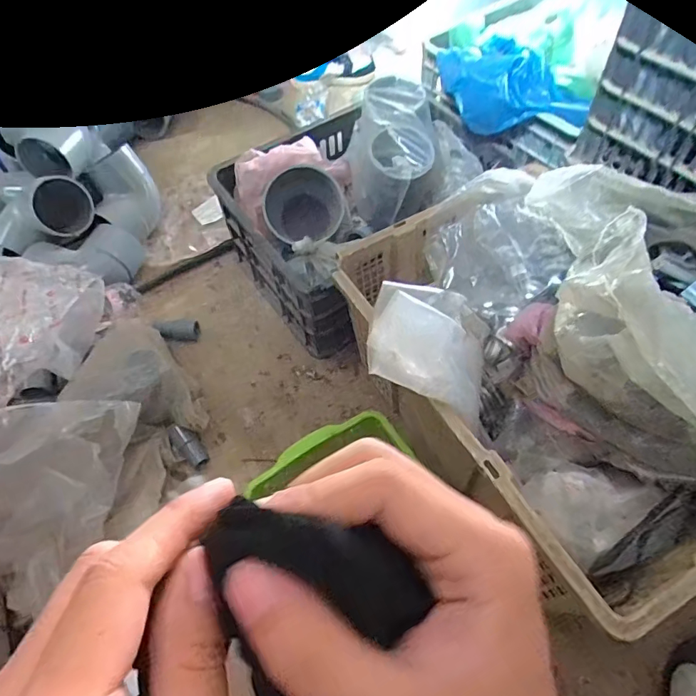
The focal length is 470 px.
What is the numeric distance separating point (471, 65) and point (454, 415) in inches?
22.36

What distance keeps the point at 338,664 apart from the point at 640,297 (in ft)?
1.041

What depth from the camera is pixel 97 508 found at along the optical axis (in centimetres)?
57.3

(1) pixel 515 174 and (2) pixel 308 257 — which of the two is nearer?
(1) pixel 515 174

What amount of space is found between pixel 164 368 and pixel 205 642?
57.4 centimetres

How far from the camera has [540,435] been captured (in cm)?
51.0

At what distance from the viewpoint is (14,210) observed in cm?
79.9

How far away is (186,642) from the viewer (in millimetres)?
124

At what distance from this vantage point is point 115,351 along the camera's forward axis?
67.6 cm

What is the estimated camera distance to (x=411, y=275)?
67.9 cm

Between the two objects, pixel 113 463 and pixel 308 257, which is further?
pixel 308 257

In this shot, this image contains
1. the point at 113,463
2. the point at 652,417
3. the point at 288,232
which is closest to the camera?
the point at 652,417

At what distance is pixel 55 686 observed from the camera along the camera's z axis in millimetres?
102

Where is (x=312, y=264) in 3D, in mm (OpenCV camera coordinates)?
(-51, -122, 685)

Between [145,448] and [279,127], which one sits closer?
[145,448]

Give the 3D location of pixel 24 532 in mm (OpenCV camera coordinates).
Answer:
(-389, 222, 566)

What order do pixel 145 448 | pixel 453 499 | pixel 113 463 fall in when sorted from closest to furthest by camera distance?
pixel 453 499
pixel 113 463
pixel 145 448

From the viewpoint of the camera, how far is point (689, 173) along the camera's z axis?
1.725 ft

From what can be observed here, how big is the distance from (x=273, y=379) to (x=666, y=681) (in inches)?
25.44

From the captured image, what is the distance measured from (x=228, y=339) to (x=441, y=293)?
461 millimetres

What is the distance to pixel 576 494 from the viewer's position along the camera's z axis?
0.474 m

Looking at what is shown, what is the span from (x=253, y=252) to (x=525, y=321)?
45.1 cm

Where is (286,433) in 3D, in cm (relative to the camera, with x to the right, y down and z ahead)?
(-9.7, 13.5, 74.1)
